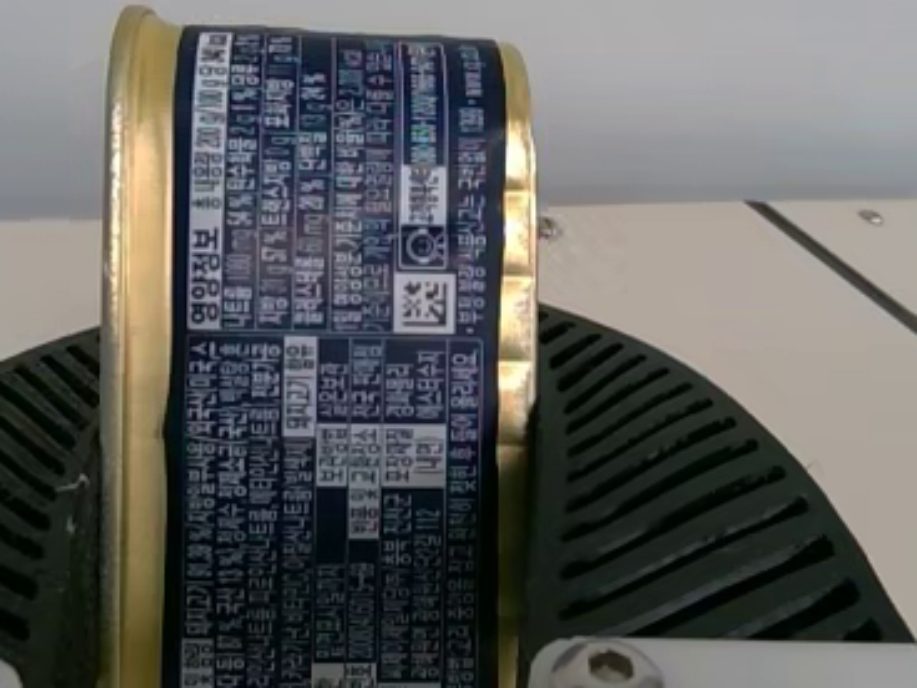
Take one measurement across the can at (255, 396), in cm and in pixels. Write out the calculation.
Physical size ≈ 4.6 cm
Edges: (104, 395), (532, 400)
Apparent size = √((532 - 104)² + (400 - 395)²) = 428 px
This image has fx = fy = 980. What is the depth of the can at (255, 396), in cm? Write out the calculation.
Distance = focal length × physical size / apparent size = 980 × 4.6 / 428 = 10.5 cm
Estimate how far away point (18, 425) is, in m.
0.103
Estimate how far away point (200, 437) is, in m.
0.102
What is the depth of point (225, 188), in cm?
10.3
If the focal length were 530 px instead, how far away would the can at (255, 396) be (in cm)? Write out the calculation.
Distance = focal length × physical size / apparent size = 530 × 4.6 / 428 = 5.7 cm
